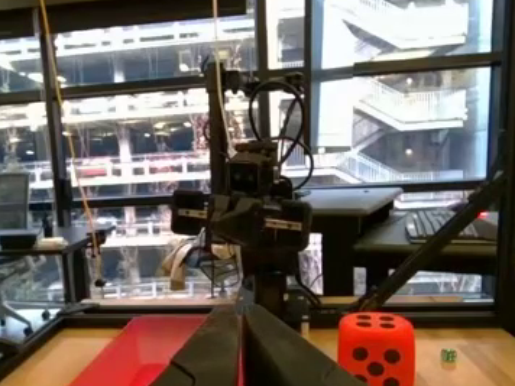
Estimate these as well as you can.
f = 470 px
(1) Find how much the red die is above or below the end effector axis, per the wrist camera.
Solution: 18.5cm down
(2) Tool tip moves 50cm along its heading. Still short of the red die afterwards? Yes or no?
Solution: no
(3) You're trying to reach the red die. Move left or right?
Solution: right
